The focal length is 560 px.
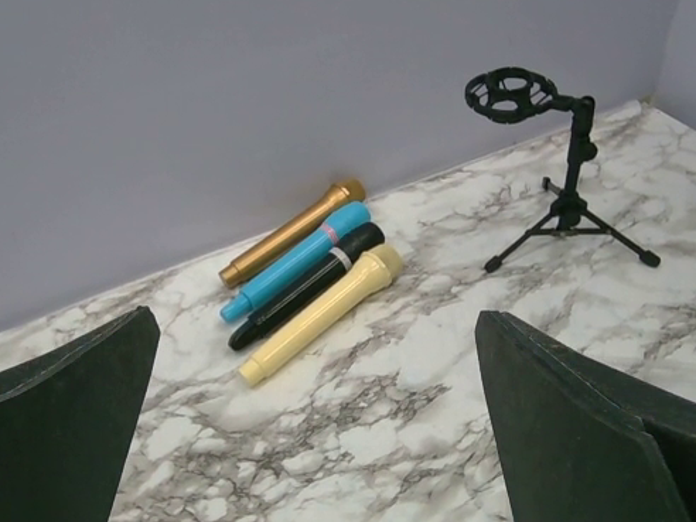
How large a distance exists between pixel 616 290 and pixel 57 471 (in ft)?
2.134

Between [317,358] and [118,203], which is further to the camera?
[118,203]

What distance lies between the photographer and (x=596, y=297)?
0.635 metres

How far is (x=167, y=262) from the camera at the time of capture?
2.476 ft

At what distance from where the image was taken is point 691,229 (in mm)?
691

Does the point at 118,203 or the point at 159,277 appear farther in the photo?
the point at 159,277

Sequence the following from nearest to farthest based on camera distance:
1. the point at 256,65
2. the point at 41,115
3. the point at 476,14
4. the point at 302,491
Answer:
the point at 302,491
the point at 41,115
the point at 256,65
the point at 476,14

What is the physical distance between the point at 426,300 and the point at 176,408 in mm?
308

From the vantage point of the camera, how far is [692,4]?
811mm

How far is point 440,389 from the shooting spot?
22.63 inches

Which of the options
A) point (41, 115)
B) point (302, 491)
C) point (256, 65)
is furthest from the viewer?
point (256, 65)

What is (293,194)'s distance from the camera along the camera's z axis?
768 millimetres

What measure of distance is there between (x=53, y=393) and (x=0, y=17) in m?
0.556

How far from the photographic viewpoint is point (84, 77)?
0.569 meters

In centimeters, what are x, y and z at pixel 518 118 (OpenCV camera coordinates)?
(18.7, -15.7, 60.6)

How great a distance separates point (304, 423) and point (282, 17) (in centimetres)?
44.1

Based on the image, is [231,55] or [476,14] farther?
[476,14]

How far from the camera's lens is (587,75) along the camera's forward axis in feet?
2.778

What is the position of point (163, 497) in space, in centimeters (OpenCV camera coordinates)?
(-17.7, 22.6, 52.7)

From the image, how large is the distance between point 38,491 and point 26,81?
0.578 metres

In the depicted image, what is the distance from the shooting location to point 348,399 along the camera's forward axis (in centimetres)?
57.9

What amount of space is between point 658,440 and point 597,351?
1.871 feet

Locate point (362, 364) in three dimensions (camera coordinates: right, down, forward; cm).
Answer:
(1.6, 11.3, 61.0)
